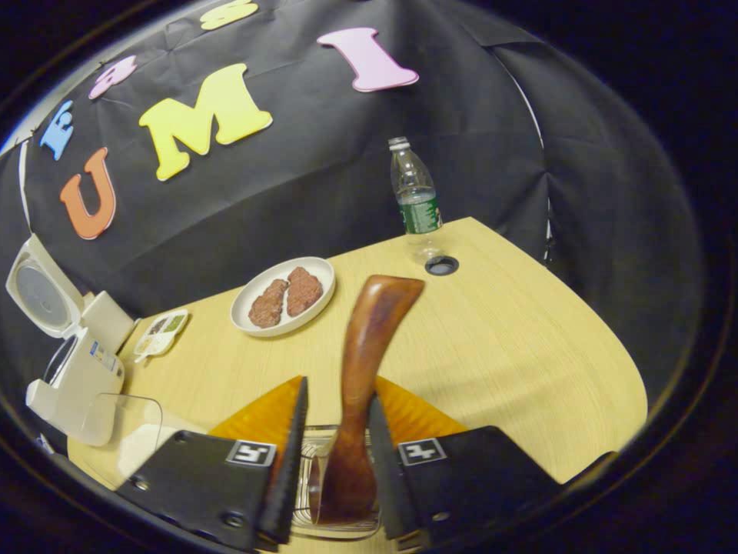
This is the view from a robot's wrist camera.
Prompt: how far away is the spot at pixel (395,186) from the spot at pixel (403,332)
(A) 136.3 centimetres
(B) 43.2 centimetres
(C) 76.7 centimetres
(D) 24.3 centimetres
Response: (D)

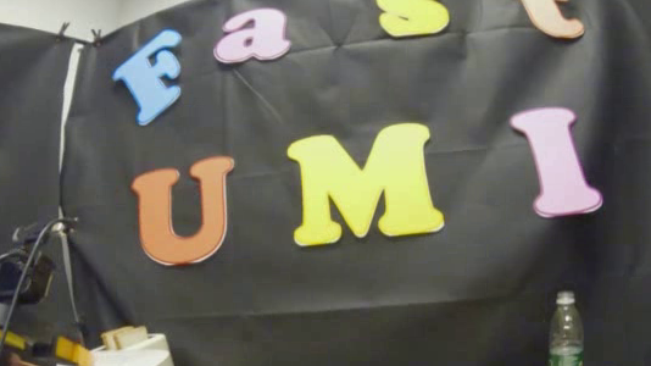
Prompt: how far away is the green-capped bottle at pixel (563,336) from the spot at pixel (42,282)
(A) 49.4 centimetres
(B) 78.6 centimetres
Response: (B)

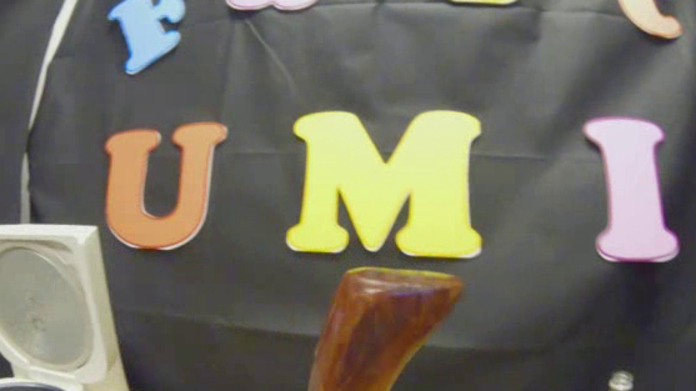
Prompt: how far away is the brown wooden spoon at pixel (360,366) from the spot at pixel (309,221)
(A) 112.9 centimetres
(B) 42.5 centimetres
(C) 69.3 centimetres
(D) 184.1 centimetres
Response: (C)

